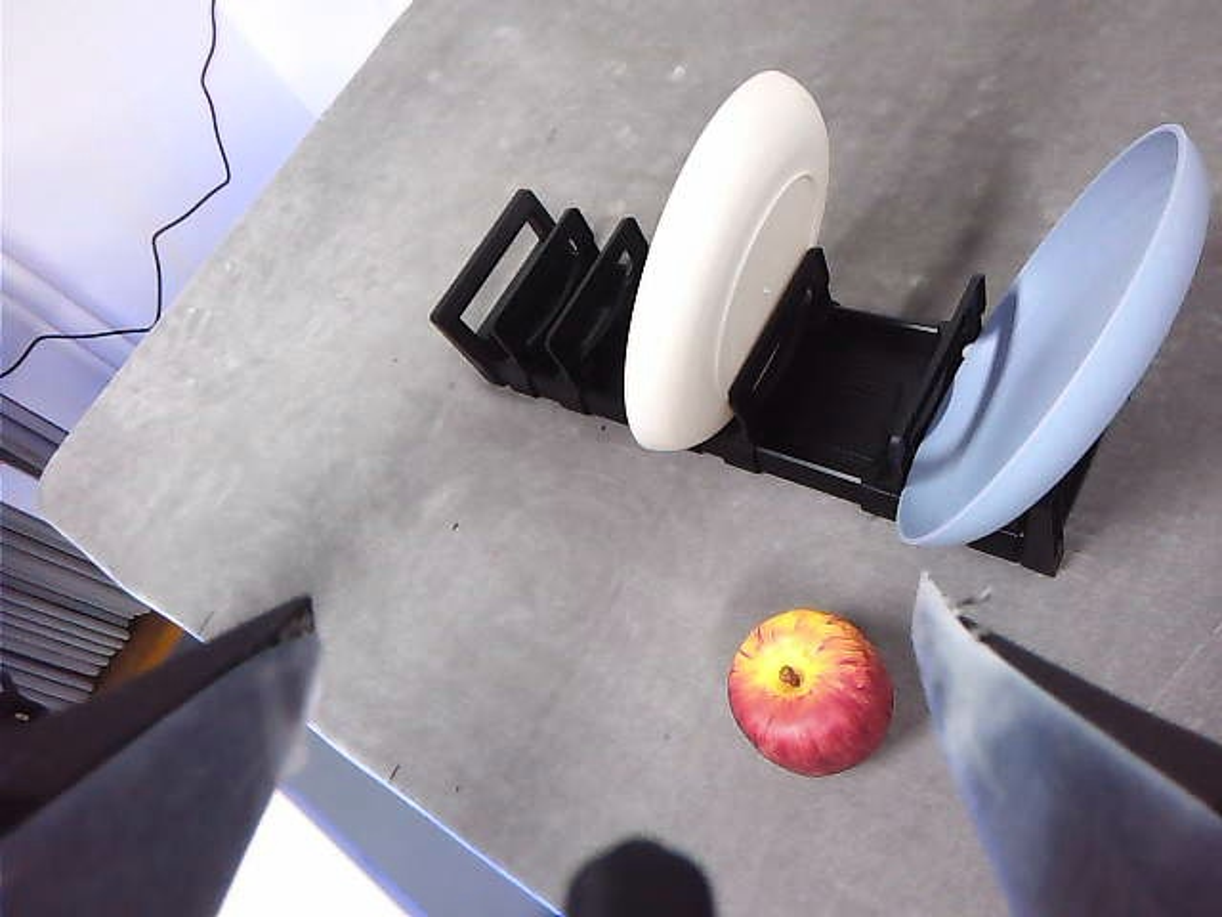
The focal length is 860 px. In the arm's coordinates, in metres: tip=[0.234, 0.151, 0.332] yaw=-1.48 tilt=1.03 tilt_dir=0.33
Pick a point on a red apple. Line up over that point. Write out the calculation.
Red apple: at (812, 690)
Spot straight below the gripper: (882, 914)
Error right in the picture ≈ -0.009 m
Error up in the picture ≈ 0.078 m
Picture right, in the arm's axes = (cos(yaw), sin(yaw)) = (cos(-1.48), sin(-1.48)) = (0.091, -0.996)
Picture up, in the arm's axes = (-sin(yaw), cos(yaw)) = (0.996, 0.091)
Move = error right * picture right + error up * picture up = -0.009 * (0.091, -0.996) + 0.078 * (0.996, 0.091) = (0.077, 0.016) m
Target = tip + move = (0.234, 0.151) + (0.077, 0.016) = (0.311, 0.167) m
Distance to move = sqrt(0.077^2 + 0.016^2) = 0.079 m
Lined up before the move (within 0.02 m)? 0.079 >= 0.02, so no
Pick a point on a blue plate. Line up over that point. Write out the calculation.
Blue plate: at (1051, 365)
Spot straight below the gripper: (882, 914)
Error right in the picture ≈ 0.121 m
Error up in the picture ≈ 0.218 m
Picture right, in the arm's axes = (cos(yaw), sin(yaw)) = (cos(-1.48), sin(-1.48)) = (0.091, -0.996)
Picture up, in the arm's axes = (-sin(yaw), cos(yaw)) = (0.996, 0.091)
Move = error right * picture right + error up * picture up = 0.121 * (0.091, -0.996) + 0.218 * (0.996, 0.091) = (0.228, -0.101) m
Target = tip + move = (0.234, 0.151) + (0.228, -0.101) = (0.462, 0.050) m
Distance to move = sqrt(0.228^2 + (-0.101)^2) = 0.249 m
Lined up before the move (within 0.02 m)? 0.249 >= 0.02, so no
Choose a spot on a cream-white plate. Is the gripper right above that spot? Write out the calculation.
Cream-white plate: at (726, 258)
Spot straight below the gripper: (882, 914)
Error right in the picture ≈ -0.007 m
Error up in the picture ≈ 0.230 m
Picture right, in the arm's axes = (cos(yaw), sin(yaw)) = (cos(-1.48), sin(-1.48)) = (0.091, -0.996)
Picture up, in the arm's axes = (-sin(yaw), cos(yaw)) = (0.996, 0.091)
Move = error right * picture right + error up * picture up = -0.007 * (0.091, -0.996) + 0.230 * (0.996, 0.091) = (0.228, 0.028) m
Target = tip + move = (0.234, 0.151) + (0.228, 0.028) = (0.462, 0.179) m
Distance to move = sqrt(0.228^2 + 0.028^2) = 0.230 m
Lined up (within 0.02 m)? 0.230 >= 0.02, so no
